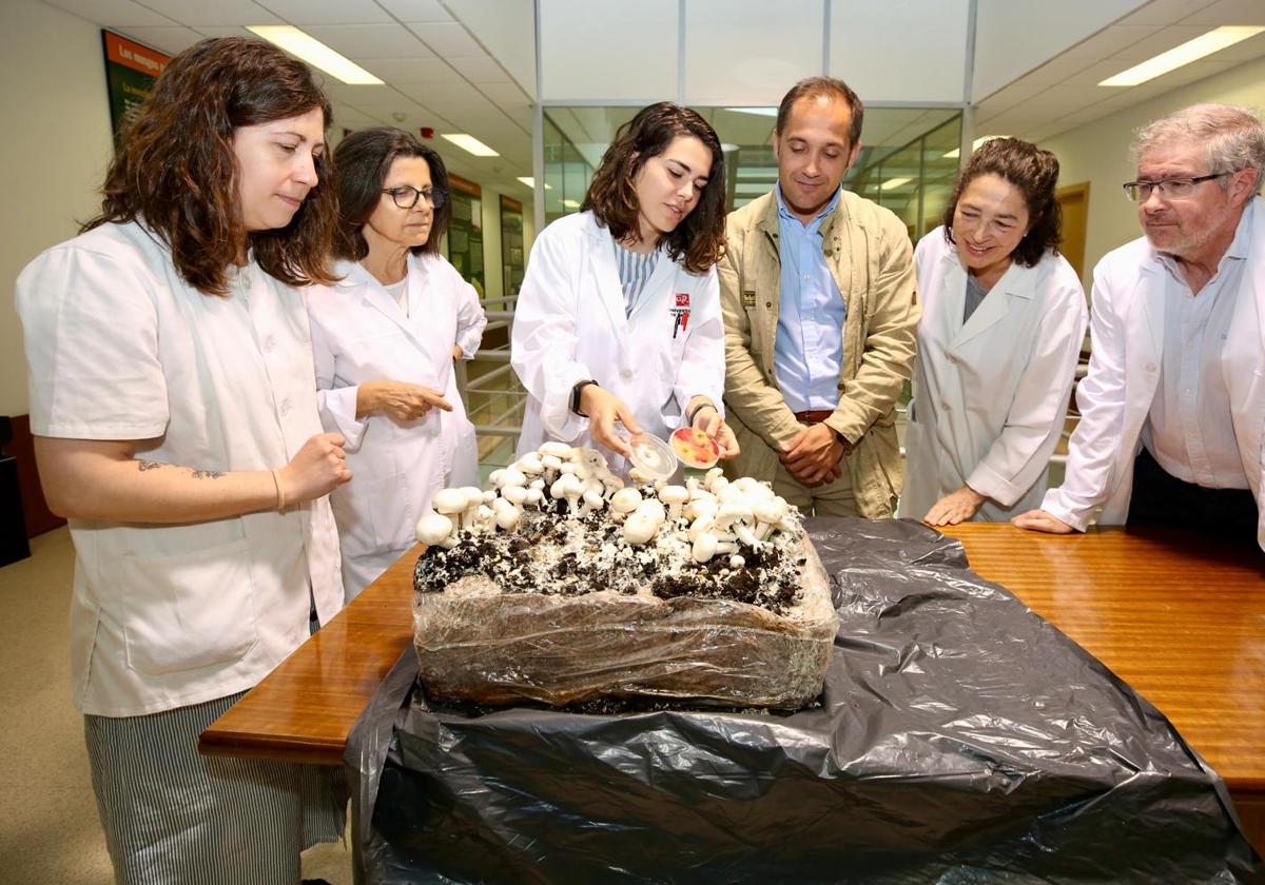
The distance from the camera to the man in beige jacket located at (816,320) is 176 cm.
